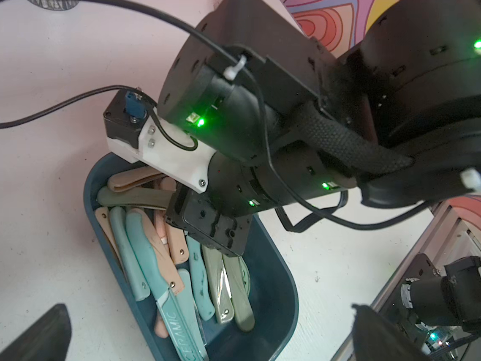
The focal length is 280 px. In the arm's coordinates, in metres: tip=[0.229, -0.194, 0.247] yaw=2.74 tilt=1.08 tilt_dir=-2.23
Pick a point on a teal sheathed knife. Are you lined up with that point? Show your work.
Teal sheathed knife: at (170, 313)
Going straight down, the gripper lands at: (106, 338)
Gap right in the image ≈ 0.056 m
Gap up in the image ≈ 0.021 m
Image right, in the arm's axes = (cos(yaw), sin(yaw)) = (cos(2.74), sin(2.74)) = (-0.920, 0.391)
Image up, in the arm's axes = (-sin(yaw), cos(yaw)) = (-0.391, -0.920)
Move = gap right · image right + gap up · image up = 0.056 · (-0.920, 0.391) + 0.021 · (-0.391, -0.920) = (-0.060, 0.003) m
New position = tip + move = (0.229, -0.194) + (-0.060, 0.003) = (0.169, -0.191) m
Distance to move = √((-0.060)² + 0.003²) = 0.060 m
Lined up (within 0.02 m)? 0.060 ≥ 0.02, so no
